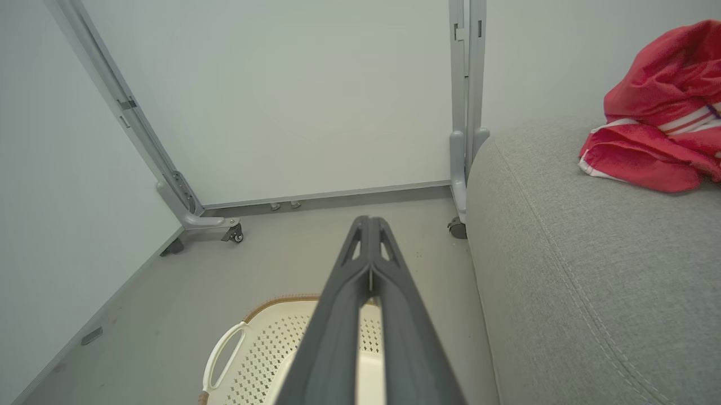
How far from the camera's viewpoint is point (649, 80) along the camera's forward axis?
25.2 cm

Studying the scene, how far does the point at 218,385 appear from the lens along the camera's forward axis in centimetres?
40.9

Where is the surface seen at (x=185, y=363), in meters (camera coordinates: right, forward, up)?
(-0.395, 0.619, -0.368)

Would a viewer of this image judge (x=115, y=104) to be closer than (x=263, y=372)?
No

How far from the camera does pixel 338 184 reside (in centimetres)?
93.8

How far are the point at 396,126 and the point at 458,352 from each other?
1.911 ft

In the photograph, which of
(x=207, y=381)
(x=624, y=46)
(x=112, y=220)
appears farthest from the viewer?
(x=112, y=220)

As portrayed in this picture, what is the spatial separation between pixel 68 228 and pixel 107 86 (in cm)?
42.2

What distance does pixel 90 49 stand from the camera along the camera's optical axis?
0.720 m

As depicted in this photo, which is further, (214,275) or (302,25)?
(214,275)

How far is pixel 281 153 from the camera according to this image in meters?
0.898

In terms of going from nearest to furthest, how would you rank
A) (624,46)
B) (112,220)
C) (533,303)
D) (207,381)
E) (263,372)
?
(533,303)
(207,381)
(263,372)
(624,46)
(112,220)

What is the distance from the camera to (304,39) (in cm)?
70.1

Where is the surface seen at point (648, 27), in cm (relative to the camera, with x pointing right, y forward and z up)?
(65.6, 57.7, 39.6)

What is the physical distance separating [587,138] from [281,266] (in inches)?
29.64

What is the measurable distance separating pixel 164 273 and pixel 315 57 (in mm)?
835

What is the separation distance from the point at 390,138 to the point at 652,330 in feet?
2.315

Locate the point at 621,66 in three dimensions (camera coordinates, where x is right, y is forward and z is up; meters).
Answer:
(0.630, 0.628, 0.327)

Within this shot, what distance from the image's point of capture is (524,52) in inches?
25.55

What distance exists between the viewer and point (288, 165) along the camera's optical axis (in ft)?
3.017

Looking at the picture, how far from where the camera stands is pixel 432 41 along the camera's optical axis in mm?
668

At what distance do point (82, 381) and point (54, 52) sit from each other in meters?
0.800

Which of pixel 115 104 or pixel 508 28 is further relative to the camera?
pixel 115 104
